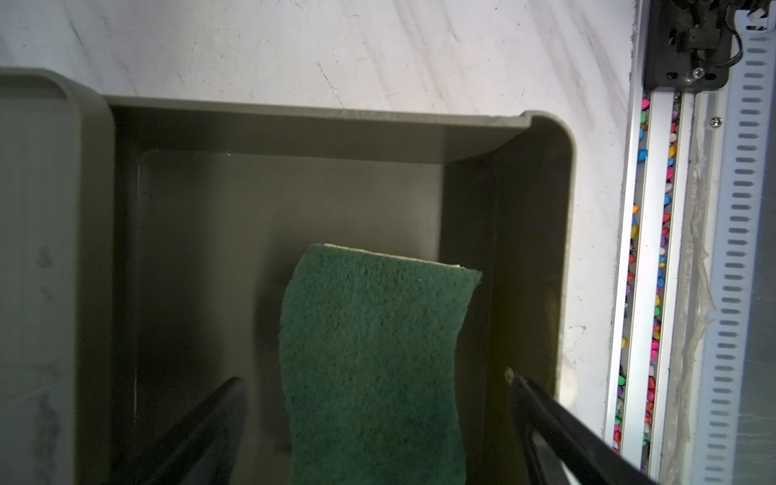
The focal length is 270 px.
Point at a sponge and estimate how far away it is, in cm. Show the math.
Position in the image: (373, 314)
Endpoints: (280, 362), (453, 375)
Size in the image = √((453 − 280)² + (375 − 362)²) = 173 px
True size ≈ 6.4 cm
Depth = focal length × true size / size in the image = 270 × 6.4 / 173 = 10.0 cm
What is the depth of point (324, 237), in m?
0.143
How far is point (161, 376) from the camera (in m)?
0.140
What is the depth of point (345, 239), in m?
0.144
